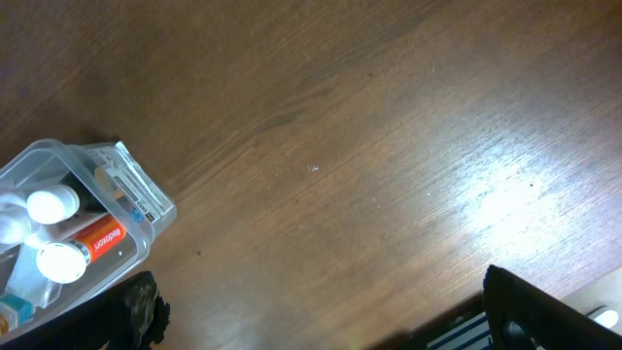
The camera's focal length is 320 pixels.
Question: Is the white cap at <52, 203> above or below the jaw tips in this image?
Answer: above

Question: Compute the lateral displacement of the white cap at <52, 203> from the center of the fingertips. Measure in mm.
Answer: left: 207

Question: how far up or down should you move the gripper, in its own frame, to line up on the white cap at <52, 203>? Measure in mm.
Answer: down: 56

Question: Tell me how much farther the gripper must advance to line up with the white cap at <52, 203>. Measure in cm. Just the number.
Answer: 14.6

